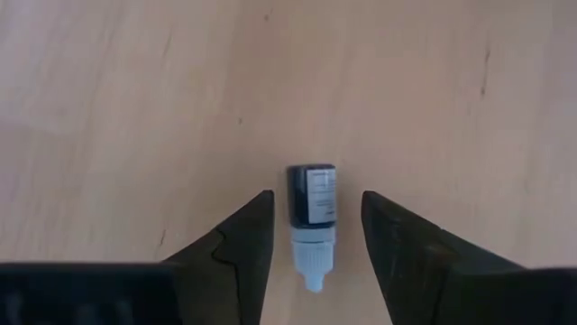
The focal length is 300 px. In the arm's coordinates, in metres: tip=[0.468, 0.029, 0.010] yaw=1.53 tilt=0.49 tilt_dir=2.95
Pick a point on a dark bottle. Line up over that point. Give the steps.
Dark bottle: pixel (310, 203)
Going straight down, the gripper lands at: (315, 212)
Gap right in the picture: about -0.002 m
Gap up in the picture: about 0.003 m
Picture right, in the arm's axes = (cos(yaw), sin(yaw)) = (cos(1.53), sin(1.53)) = (0.041, 0.999)
Picture up, in the arm's axes = (-sin(yaw), cos(yaw)) = (-0.999, 0.041)
Move = gap right * picture right + gap up * picture up = -0.002 * (0.041, 0.999) + 0.003 * (-0.999, 0.041) = (-0.003, -0.002) m
Target = tip + move = (0.468, 0.029) + (-0.003, -0.002) = (0.465, 0.027) m
Distance to move = sqrt((-0.003)^2 + (-0.002)^2) = 0.004 m
Lined up before the move (within 0.02 m)? 0.004 < 0.02, so yes
